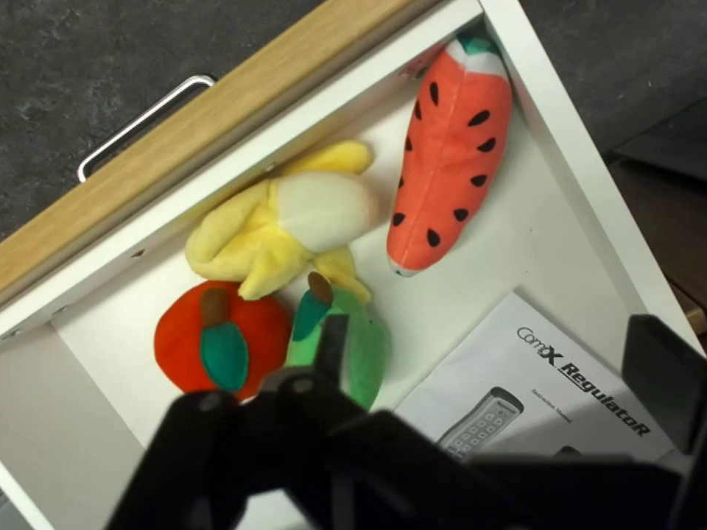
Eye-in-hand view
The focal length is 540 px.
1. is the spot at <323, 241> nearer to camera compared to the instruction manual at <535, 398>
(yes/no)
yes
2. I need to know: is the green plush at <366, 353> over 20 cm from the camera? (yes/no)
yes
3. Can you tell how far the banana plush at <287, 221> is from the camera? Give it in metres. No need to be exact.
~0.30 m
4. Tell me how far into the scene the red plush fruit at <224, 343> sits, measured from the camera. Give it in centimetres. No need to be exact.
~32 cm
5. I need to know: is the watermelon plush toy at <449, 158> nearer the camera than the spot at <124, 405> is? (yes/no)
yes
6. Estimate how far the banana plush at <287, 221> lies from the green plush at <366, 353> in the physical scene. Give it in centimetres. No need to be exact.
~9 cm
